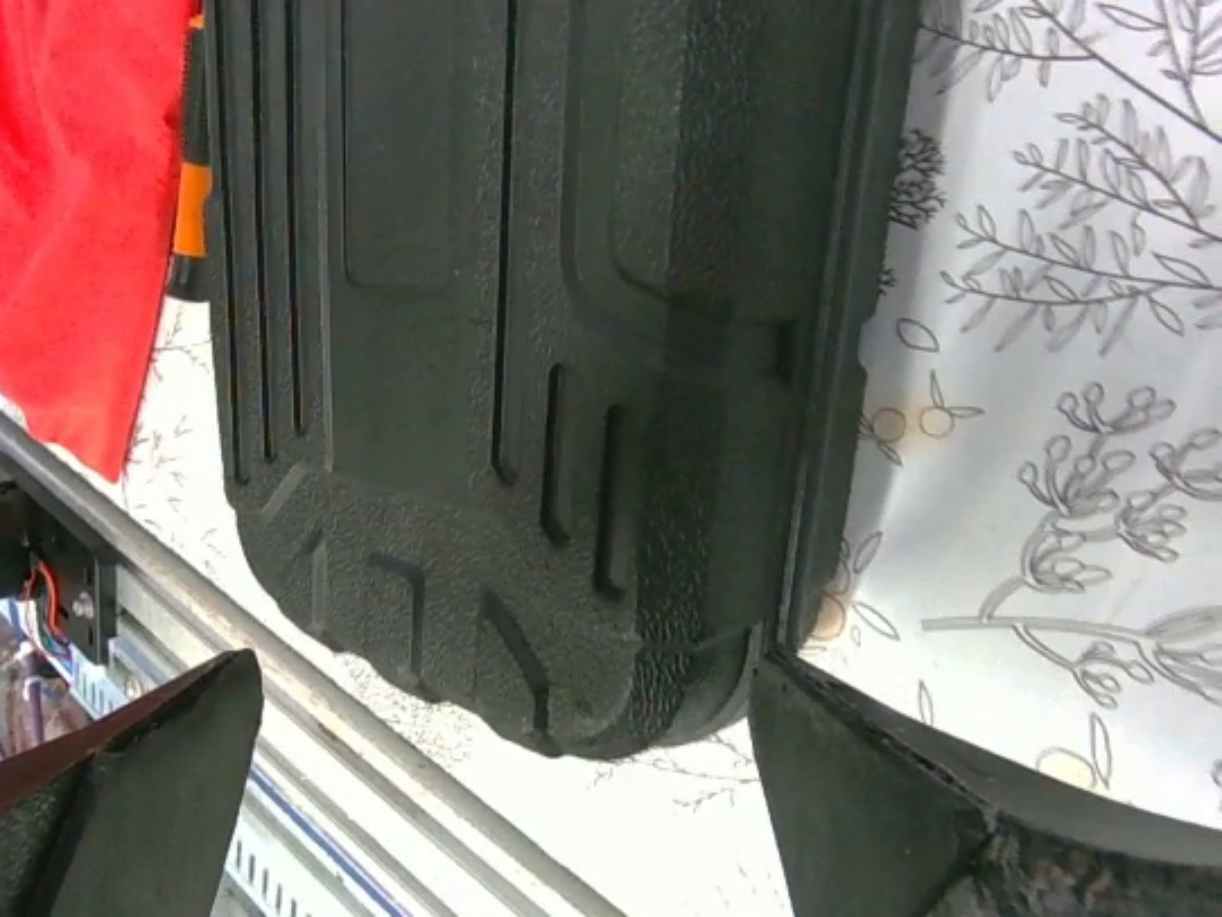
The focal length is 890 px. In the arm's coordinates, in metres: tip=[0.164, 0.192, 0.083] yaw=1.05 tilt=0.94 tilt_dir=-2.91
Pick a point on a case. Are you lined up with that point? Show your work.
Case: at (547, 249)
Going straight down, the gripper lands at: (546, 646)
Offset right in the image ≈ 0.001 m
Offset up in the image ≈ 0.066 m
Image right, in the arm's axes = (cos(yaw), sin(yaw)) = (cos(1.05), sin(1.05)) = (0.498, 0.867)
Image up, in the arm's axes = (-sin(yaw), cos(yaw)) = (-0.867, 0.498)
Move = offset right · image right + offset up · image up = 0.001 · (0.498, 0.867) + 0.066 · (-0.867, 0.498) = (-0.057, 0.034) m
Target = tip + move = (0.164, 0.192) + (-0.057, 0.034) = (0.107, 0.226) m
Length of the move = √((-0.057)² + 0.034²) = 0.066 m
Lined up (within 0.02 m)? 0.066 ≥ 0.02, so no
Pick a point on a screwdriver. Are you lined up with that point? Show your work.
Screwdriver: at (186, 265)
Going straight down, the gripper lands at: (546, 646)
Offset right in the image ≈ -0.221 m
Offset up in the image ≈ 0.080 m
Image right, in the arm's axes = (cos(yaw), sin(yaw)) = (cos(1.05), sin(1.05)) = (0.498, 0.867)
Image up, in the arm's axes = (-sin(yaw), cos(yaw)) = (-0.867, 0.498)
Move = offset right · image right + offset up · image up = -0.221 · (0.498, 0.867) + 0.080 · (-0.867, 0.498) = (-0.179, -0.152) m
Target = tip + move = (0.164, 0.192) + (-0.179, -0.152) = (-0.015, 0.040) m
Length of the move = √((-0.179)² + (-0.152)²) = 0.235 m
Lined up (within 0.02 m)? 0.235 ≥ 0.02, so no
